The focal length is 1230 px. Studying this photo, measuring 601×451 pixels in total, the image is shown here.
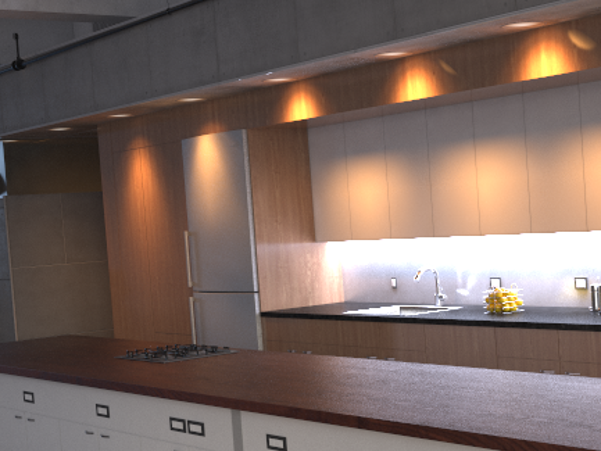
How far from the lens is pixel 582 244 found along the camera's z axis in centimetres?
771

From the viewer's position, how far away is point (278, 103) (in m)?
9.10

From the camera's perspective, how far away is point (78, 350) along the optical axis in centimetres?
835

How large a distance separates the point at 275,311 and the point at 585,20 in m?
3.75

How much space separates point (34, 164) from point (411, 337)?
588cm

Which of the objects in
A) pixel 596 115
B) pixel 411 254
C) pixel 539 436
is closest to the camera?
pixel 539 436

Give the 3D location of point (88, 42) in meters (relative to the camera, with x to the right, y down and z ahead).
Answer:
(-1.69, -1.47, 10.27)

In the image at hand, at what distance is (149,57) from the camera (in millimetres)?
9647

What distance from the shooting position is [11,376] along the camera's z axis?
7955 millimetres

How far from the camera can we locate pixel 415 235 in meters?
8.73

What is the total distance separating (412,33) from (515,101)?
3.69 ft

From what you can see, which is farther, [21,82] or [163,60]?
[21,82]

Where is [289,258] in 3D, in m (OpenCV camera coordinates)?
(-0.08, 0.26, 9.64)

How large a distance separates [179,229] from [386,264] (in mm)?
1964

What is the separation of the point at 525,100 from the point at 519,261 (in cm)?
114

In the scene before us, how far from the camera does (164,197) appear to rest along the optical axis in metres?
10.6

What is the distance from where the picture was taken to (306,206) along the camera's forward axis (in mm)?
9741

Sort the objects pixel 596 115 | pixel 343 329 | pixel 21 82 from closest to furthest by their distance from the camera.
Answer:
pixel 596 115 < pixel 343 329 < pixel 21 82

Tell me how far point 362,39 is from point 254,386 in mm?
2516

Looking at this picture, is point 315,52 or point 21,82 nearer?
point 315,52

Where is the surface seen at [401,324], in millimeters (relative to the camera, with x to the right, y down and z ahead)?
(666, 648, 8049)

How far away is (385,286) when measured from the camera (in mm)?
9450
